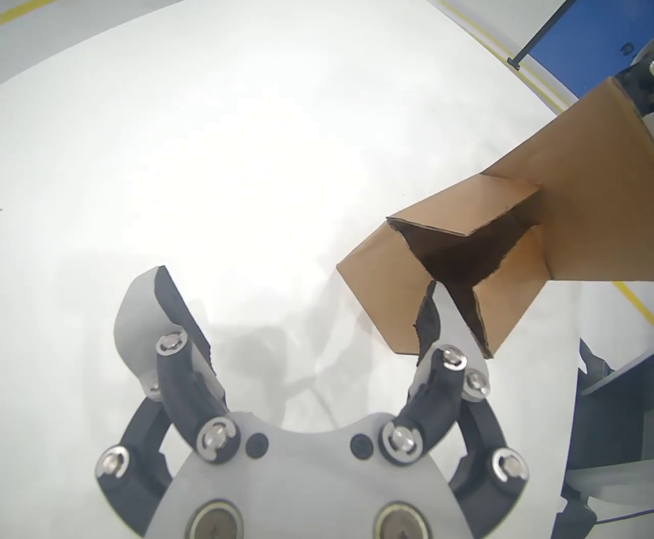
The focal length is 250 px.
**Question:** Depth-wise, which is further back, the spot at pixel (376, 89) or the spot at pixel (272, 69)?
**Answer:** The spot at pixel (376, 89)

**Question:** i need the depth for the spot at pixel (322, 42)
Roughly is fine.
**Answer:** 11 in

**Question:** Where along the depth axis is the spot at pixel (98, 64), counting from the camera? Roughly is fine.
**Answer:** 7 in

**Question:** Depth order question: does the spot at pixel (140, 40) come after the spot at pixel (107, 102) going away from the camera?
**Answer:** Yes

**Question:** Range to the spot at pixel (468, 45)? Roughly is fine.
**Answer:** 17 in

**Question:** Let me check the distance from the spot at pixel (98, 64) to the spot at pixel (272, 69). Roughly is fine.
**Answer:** 6 in

